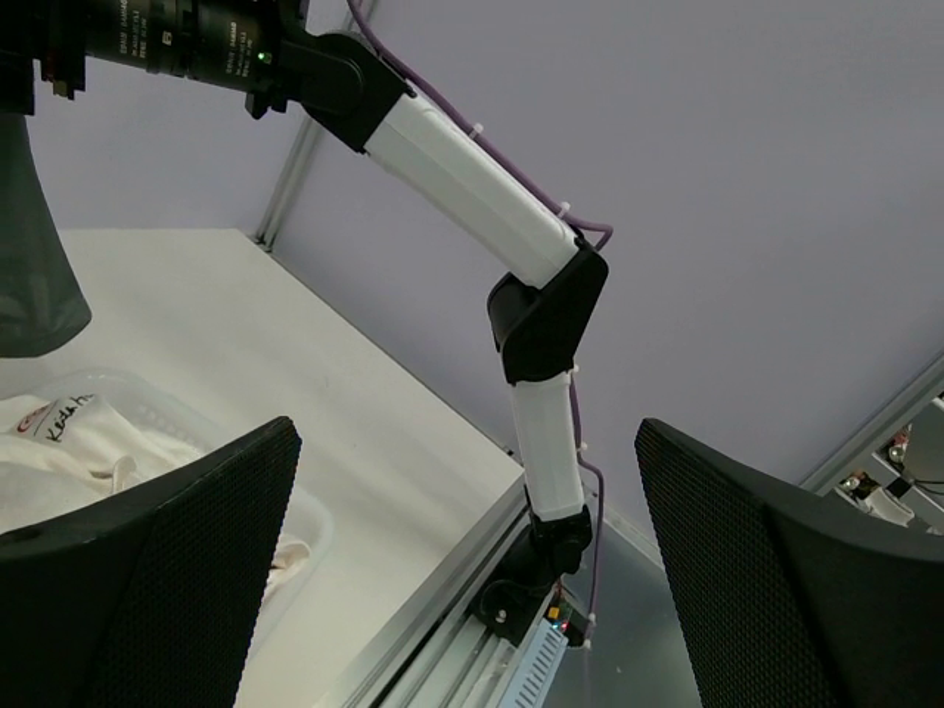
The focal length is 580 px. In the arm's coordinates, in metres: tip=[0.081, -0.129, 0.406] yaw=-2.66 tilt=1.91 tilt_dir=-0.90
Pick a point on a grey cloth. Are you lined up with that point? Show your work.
Grey cloth: at (44, 309)
Where the gripper would land, going straight down: below the picture
Offset right in the picture ≈ -0.234 m
Offset up in the picture ≈ 0.263 m
Picture right, in the arm's axes = (cos(yaw), sin(yaw)) = (cos(-2.66), sin(-2.66)) = (-0.886, -0.463)
Picture up, in the arm's axes = (-sin(yaw), cos(yaw)) = (0.463, -0.886)
Move = offset right × picture right + offset up × picture up = -0.234 × (-0.886, -0.463) + 0.263 × (0.463, -0.886) = (0.329, -0.125) m
Goal = tip + move = (0.081, -0.129) + (0.329, -0.125) = (0.410, -0.254) m
Length of the move = √(0.329² + (-0.125)²) = 0.352 m
Lined up (within 0.02 m)? 0.352 ≥ 0.02, so no
